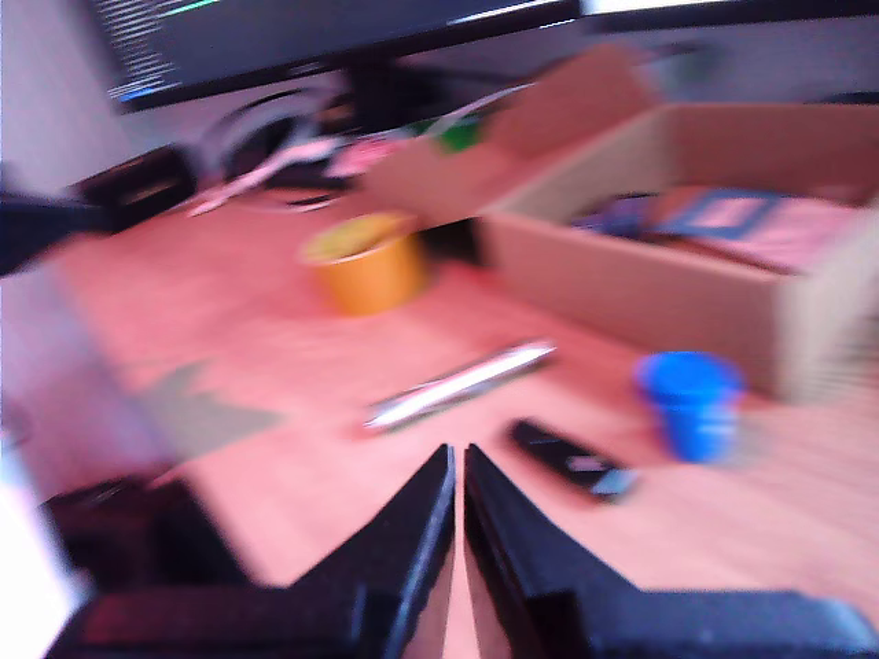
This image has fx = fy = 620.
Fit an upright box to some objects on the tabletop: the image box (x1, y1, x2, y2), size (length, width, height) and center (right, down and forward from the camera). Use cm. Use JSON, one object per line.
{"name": "blue plastic cup", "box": [637, 351, 742, 463], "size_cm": [6.4, 3.3, 4.3], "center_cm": [12.3, 3.0, 28.0]}

